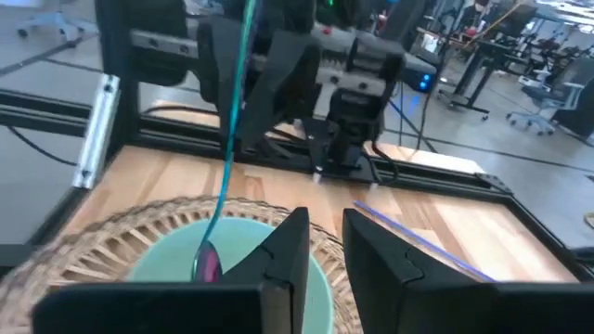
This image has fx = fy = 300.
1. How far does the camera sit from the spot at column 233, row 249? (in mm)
280
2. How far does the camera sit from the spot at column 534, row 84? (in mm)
5129
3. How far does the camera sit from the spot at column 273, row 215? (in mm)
417
